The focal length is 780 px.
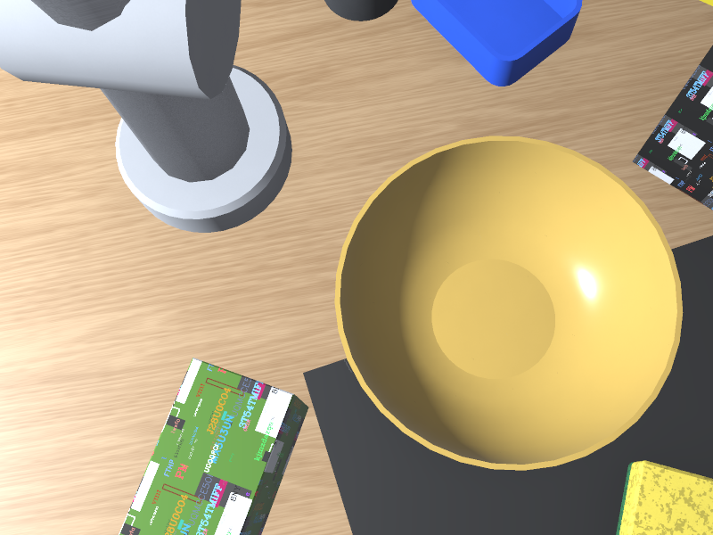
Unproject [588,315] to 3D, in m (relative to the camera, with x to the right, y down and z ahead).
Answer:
(0.145, 0.030, 0.484)

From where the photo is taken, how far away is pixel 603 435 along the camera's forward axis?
41.4cm

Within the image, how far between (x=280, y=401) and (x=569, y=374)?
180mm

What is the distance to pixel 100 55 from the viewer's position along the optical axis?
13.45 inches

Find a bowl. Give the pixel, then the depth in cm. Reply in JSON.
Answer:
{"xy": [508, 302], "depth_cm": 49.7}

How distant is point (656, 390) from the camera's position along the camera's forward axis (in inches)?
16.27

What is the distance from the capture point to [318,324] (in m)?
0.51

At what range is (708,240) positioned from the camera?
50.5cm

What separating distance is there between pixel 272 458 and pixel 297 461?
0.06 m

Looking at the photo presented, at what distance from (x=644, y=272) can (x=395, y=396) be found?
16.3 cm

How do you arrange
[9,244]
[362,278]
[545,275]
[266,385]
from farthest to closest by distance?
[9,244], [545,275], [362,278], [266,385]

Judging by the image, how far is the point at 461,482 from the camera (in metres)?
0.47

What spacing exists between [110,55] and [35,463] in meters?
0.28

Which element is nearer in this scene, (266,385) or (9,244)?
(266,385)

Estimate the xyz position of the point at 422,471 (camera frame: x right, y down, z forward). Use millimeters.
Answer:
(40, 125, 475)

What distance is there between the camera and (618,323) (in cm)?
46.8

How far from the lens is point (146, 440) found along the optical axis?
1.611ft

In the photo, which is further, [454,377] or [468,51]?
[468,51]
